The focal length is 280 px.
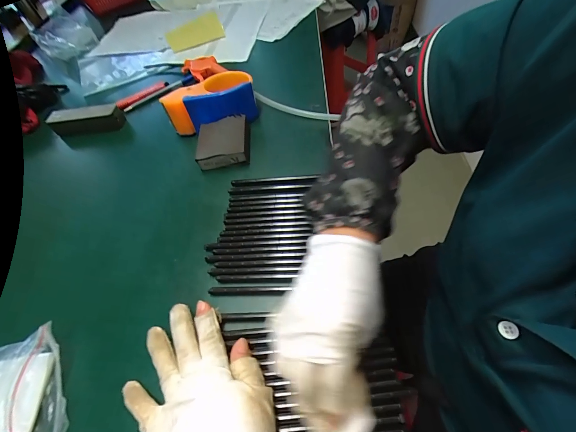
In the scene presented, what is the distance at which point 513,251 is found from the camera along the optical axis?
0.600ft

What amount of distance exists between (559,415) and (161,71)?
29.74 inches

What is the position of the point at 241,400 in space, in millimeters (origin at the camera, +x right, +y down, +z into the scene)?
(-34, 135, 207)

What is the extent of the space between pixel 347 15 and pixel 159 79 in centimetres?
107.8

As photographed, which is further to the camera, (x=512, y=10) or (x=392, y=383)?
(x=392, y=383)

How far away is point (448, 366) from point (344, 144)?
0.24 meters

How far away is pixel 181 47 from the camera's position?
642mm

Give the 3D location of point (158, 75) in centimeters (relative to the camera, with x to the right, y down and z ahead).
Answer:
(-28.8, -31.1, 62.8)

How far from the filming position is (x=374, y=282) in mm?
209

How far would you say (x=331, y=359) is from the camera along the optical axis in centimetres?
18.8

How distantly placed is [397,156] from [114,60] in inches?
30.82

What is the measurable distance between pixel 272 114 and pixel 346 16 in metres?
1.18

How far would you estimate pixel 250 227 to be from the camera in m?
0.33

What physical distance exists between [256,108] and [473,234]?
349 mm

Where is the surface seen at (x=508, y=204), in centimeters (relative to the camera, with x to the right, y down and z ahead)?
(14.9, -0.8, 19.2)

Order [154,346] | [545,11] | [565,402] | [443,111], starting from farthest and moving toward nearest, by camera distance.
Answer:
[154,346] > [443,111] > [545,11] > [565,402]

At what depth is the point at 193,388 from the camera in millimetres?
221

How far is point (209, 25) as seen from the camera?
23.64 inches

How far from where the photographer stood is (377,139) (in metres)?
0.24

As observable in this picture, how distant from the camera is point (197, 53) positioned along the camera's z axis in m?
0.66

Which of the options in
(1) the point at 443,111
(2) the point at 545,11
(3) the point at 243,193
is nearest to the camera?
(2) the point at 545,11

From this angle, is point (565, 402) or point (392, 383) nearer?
point (565, 402)

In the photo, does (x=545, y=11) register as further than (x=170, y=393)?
No
